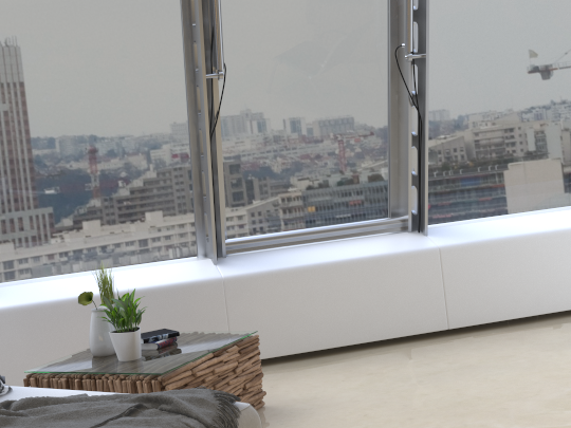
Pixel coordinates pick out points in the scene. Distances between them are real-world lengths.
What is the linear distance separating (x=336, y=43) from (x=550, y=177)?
2.06 meters

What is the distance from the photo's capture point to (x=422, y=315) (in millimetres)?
6573

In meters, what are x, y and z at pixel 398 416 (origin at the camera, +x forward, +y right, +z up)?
(4.84, 0.56, -1.02)

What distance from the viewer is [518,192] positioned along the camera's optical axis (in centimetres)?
727

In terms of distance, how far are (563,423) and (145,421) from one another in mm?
2100

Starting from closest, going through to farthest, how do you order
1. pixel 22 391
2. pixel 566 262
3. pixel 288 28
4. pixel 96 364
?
1. pixel 22 391
2. pixel 96 364
3. pixel 288 28
4. pixel 566 262

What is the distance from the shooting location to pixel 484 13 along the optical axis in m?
6.73

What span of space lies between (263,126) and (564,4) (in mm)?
2386

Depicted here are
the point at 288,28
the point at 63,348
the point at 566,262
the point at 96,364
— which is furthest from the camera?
the point at 566,262

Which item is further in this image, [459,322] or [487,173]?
[487,173]

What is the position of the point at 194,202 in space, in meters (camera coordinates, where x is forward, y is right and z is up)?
(6.53, -0.64, 0.08)

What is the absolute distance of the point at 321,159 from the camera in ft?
22.1

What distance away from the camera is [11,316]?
5.84m

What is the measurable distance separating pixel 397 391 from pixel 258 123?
7.07ft

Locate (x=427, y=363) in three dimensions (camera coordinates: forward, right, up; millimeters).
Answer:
(5935, 877, -921)

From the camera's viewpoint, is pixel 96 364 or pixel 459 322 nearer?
pixel 96 364

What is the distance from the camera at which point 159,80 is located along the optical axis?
6207mm

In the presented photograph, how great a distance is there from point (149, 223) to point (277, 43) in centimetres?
152

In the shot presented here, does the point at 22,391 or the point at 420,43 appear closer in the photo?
the point at 22,391

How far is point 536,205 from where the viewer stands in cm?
735

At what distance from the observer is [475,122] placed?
6.98 meters

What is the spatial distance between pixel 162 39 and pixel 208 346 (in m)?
2.22

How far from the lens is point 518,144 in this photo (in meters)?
7.14
